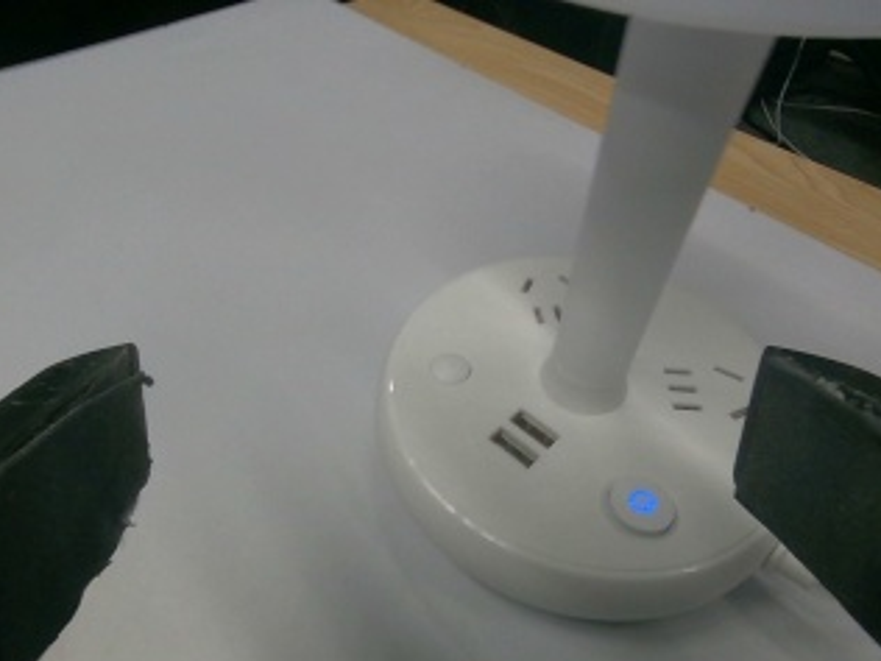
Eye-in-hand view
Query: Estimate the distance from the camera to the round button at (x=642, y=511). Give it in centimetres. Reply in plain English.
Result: Seen from the camera, the round button at (x=642, y=511) lies at a depth of 14.6 centimetres.
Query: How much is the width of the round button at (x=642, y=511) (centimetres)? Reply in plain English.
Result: For the round button at (x=642, y=511), the width is 1.5 centimetres.
